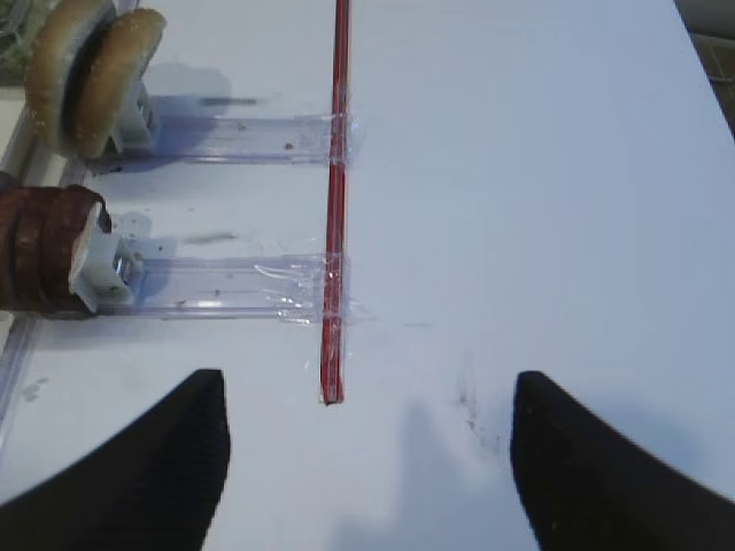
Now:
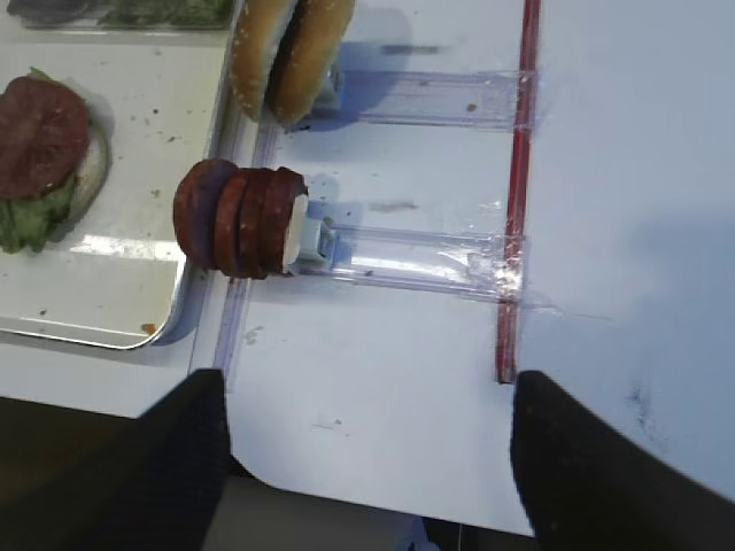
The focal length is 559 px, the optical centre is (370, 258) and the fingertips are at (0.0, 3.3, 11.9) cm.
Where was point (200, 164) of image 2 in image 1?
out of view
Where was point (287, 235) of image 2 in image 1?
[76, 248]
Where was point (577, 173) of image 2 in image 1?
[389, 198]
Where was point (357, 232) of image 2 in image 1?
[169, 265]
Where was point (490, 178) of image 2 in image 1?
[309, 207]
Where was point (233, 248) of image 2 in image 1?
[7, 263]
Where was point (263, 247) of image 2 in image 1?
[45, 262]
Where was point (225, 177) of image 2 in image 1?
[4, 189]
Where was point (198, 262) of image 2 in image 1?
out of view
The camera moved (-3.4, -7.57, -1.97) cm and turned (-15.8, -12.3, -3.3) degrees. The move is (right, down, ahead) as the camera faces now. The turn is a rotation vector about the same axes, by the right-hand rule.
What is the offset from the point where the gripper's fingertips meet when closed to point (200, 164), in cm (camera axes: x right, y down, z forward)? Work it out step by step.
Match in image 1: out of view, so can't triangulate
Depth by eye ≈ 30.0 cm
Right of the camera = (x - centre x) × depth / focal length = (200 - 370) × 30.0 / 559 = -9.1 cm
Down from the camera = (y - centre y) × depth / focal length = (164 - 258) × 30.0 / 559 = -5.0 cm
From the fingertips = (right, down, depth) - fingertips = (-9.1, -5.0, 30.0) - (0.0, 3.3, 11.9) = (-9.1, -8.3, 18.1) cm
Is that point where the fingertips would close? no
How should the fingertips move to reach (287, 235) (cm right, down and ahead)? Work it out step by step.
Match in image 1: (76, 248)
Lens distortion: small
With the camera's turn undone = (76, 248) rotated by (15.8, 12.3, 3.3) degrees = (212, 83)
Shift in y = 83 - 235 = -152 px
Pixels from centre = 83 - 258 = -175 px
Depth = (focal length × move down - pixels from centre × move ahead) / shift = (559 × (-7.57) - (-175) × (-1.97)) / (-152) = (-4231.63 - 344.75) / (-152) = -4576.38 / (-152) = 30.1 cm
Right of the camera = (x - centre x) × depth / focal length = (287 - 370) × 30.1 / 559 = -4.5 cm
Down from the camera = (y - centre y) × depth / focal length = (235 - 258) × 30.1 / 559 = -1.2 cm
From the fingertips = (right, down, depth) - fingertips = (-4.5, -1.2, 30.1) - (0.0, 3.3, 11.9) = (-4.5, -4.5, 18.2) cm
Is that point where the fingertips would close? no
